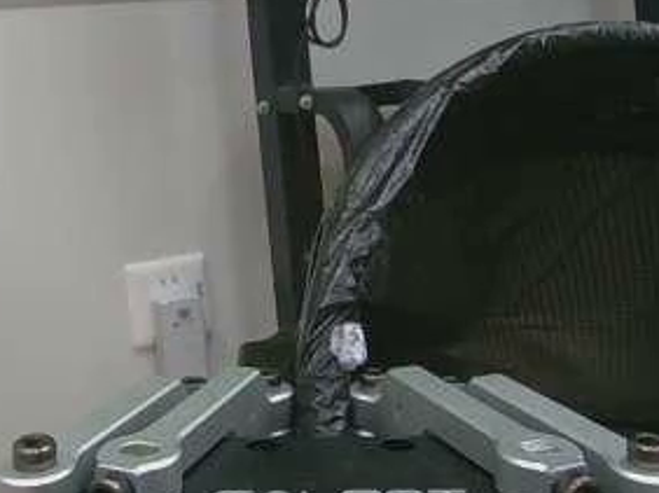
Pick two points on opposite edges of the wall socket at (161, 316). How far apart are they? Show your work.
Physical size: about 7.7 cm
Edge pixels: (130, 319), (207, 313)
Apparent size = sqrt((207 - 130)^2 + (319 - 313)^2) = 77 px
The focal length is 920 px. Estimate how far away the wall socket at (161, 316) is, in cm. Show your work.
Distance from the camera = focal length * physical size / apparent size = 920 * 7.7 / 77 = 92.0 cm
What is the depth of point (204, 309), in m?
0.941
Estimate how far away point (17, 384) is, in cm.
85.9
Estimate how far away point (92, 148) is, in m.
0.890
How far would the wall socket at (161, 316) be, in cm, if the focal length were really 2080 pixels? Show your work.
Distance from the camera = focal length * physical size / apparent size = 2080 * 7.7 / 77 = 208.0 cm
